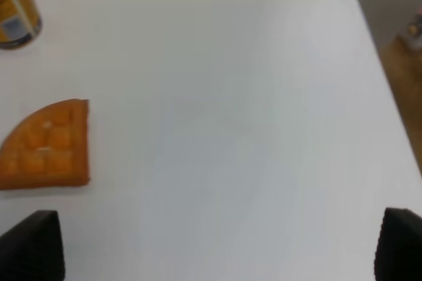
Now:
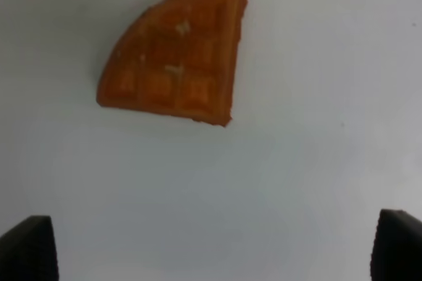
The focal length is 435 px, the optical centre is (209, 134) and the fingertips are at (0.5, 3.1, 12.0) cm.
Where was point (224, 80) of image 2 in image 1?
[79, 151]
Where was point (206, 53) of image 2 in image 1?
[65, 137]
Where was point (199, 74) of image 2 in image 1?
[62, 150]
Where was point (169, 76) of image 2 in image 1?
[41, 154]
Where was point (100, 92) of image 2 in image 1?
out of view
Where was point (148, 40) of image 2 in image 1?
[24, 134]
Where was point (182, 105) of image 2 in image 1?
[52, 170]
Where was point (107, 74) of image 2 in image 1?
out of view
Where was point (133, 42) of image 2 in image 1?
[14, 138]
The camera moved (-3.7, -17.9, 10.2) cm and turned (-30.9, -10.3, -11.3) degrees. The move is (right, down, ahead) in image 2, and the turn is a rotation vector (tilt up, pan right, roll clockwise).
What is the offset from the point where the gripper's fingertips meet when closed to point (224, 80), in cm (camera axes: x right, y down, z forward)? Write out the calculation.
Match in image 1: (79, 151)
Lens distortion: small
Corrected for the turn = (79, 151) rotated by (30.9, 10.3, 11.3) degrees = (174, -121)
Parallax in y = -121 - 80 = -201 px
Pixels from centre = -121 - 134 = -255 px
Depth = (focal length * move down - pixels from centre * move ahead) / parallax = (435 * (-17.9) - (-255) * 10.2) / (-201) = (-7786.5 - (-2601)) / (-201) = -5185.5 / (-201) = 25.8 cm
Right of the camera = (x - centre x) * depth / focal length = (224 - 209) * 25.8 / 435 = 0.9 cm
Down from the camera = (y - centre y) * depth / focal length = (80 - 134) * 25.8 / 435 = -3.2 cm
From the fingertips = (right, down, depth) - fingertips = (0.9, -3.2, 25.8) - (0.5, 3.1, 12.0) = (0.4, -6.3, 13.8) cm
If I closed now, would that point be between the fingertips? no
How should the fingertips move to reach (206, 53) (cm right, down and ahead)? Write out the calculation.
Match in image 1: (65, 137)
Lens distortion: small
Corrected for the turn = (65, 137) rotated by (30.9, 10.3, 11.3) degrees = (160, -142)
Parallax in y = -142 - 53 = -195 px
Pixels from centre = -142 - 134 = -276 px
Depth = (focal length * move down - pixels from centre * move ahead) / parallax = (435 * (-17.9) - (-276) * 10.2) / (-195) = (-7786.5 - (-2815.2)) / (-195) = -4971.3 / (-195) = 25.5 cm
Right of the camera = (x - centre x) * depth / focal length = (206 - 209) * 25.5 / 435 = -0.2 cm
Down from the camera = (y - centre y) * depth / focal length = (53 - 134) * 25.5 / 435 = -4.7 cm
From the fingertips = (right, down, depth) - fingertips = (-0.2, -4.7, 25.5) - (0.5, 3.1, 12.0) = (-0.7, -7.8, 13.5) cm
If I closed now, would that point be between the fingertips? no
